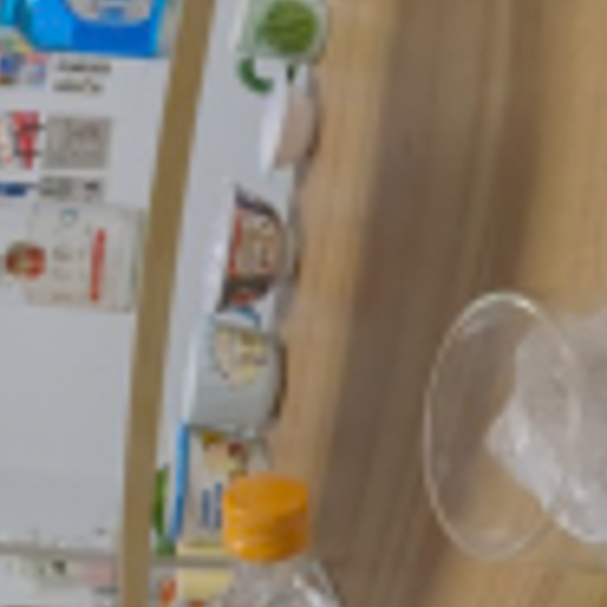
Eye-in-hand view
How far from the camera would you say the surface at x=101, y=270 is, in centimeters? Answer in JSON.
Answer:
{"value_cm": 18.0}
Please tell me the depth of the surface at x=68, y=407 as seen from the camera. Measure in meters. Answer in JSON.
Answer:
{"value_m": 1.958}
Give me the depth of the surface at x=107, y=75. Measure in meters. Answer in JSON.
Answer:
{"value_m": 1.806}
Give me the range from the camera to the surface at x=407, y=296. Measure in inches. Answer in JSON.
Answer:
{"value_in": 13.9}
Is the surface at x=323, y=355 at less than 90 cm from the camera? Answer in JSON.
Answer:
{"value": true}
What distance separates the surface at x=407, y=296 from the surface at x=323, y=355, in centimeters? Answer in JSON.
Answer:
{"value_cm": 16.0}
